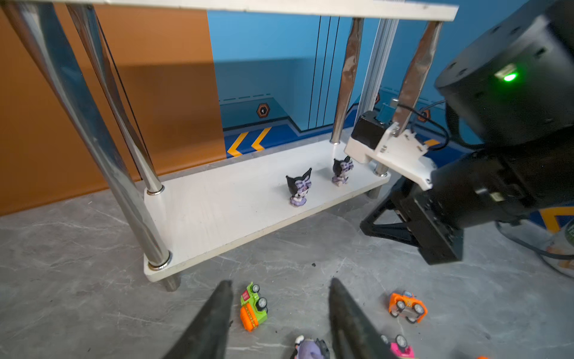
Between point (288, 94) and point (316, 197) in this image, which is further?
point (288, 94)

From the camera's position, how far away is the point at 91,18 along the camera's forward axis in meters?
0.24

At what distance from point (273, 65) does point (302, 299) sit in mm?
552

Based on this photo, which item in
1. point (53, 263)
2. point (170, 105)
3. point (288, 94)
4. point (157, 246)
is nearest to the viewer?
point (157, 246)

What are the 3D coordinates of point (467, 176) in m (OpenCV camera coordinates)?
(0.159, 0.000, 0.170)

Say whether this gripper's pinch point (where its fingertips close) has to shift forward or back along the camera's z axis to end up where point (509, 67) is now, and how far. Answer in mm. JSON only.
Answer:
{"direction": "forward", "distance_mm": 22}

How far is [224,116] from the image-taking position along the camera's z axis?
0.58 metres

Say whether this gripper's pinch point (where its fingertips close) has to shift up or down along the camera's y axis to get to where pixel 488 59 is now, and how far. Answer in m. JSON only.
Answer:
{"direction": "up", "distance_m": 0.117}

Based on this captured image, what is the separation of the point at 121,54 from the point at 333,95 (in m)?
0.63

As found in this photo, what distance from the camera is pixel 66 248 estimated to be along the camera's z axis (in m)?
0.37

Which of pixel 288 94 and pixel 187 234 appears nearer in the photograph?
pixel 187 234

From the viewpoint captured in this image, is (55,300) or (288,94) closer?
(55,300)

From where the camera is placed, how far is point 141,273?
336 millimetres

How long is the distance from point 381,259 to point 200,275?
323 mm

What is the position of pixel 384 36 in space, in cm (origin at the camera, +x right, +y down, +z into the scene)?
(36.1, -44.7, 69.1)

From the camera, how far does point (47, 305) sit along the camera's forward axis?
296 mm

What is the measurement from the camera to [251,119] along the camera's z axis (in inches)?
24.83

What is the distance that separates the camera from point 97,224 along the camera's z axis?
0.41m

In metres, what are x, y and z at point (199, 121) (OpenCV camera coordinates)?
(-0.222, -0.140, 0.555)

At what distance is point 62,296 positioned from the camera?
30.6 centimetres

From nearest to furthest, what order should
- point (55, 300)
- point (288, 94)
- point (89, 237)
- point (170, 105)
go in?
point (55, 300)
point (89, 237)
point (170, 105)
point (288, 94)

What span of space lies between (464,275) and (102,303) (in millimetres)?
593

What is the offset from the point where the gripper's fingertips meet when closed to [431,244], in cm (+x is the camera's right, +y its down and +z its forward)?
(13.7, 0.7, 8.7)

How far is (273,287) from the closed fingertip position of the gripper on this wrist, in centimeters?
26.1

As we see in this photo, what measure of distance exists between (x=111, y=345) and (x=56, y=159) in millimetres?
406

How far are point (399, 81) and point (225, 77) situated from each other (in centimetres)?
59.5

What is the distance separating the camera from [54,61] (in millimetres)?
140
